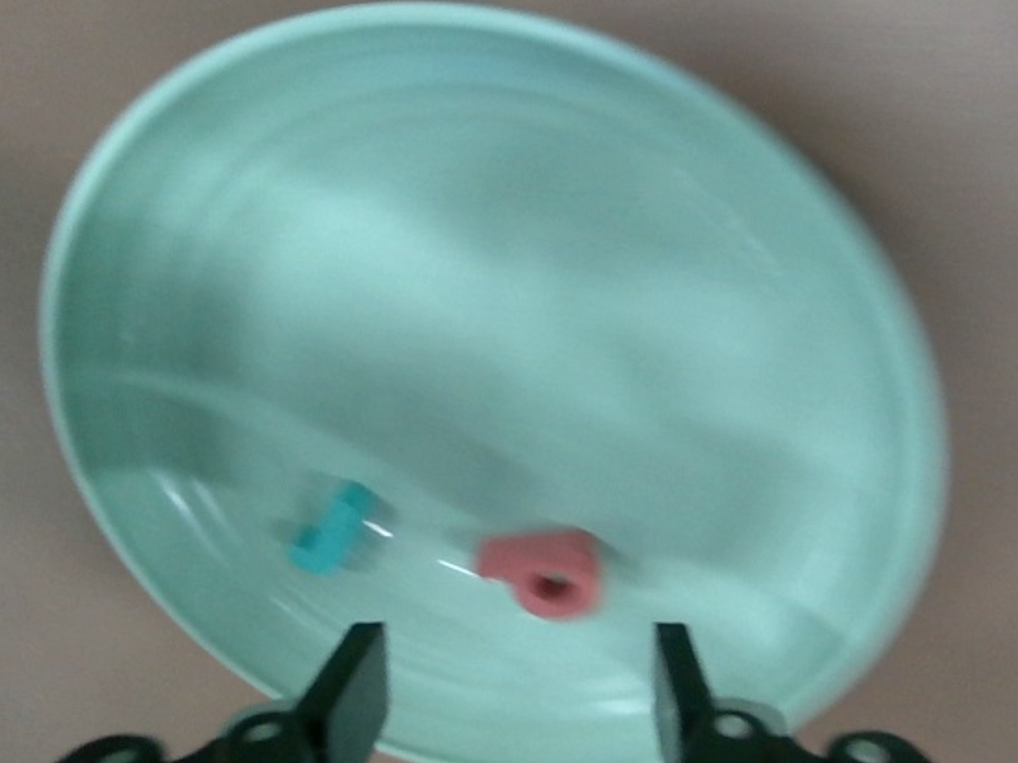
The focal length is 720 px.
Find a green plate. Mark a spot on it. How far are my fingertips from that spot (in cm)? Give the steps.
Where the fingertips would meet: at (518, 656), depth ~ 16.4 cm
Green plate: at (520, 41), depth ~ 12.1 cm
Ahead = object depth - fingertip depth = 12.1 - 16.4 = -4.3 cm
Right of the fingertips ~ 0.3 cm
Down from the fingertips ~ -12.0 cm
Distance = sqrt(ahead**2 + right**2 + down**2) = sqrt((-4.3)**2 + 0.3**2 + (-12.0)**2) = 12.8 cm
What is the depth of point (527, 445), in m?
0.172
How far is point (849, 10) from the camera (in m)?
0.129
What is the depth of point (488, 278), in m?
0.154
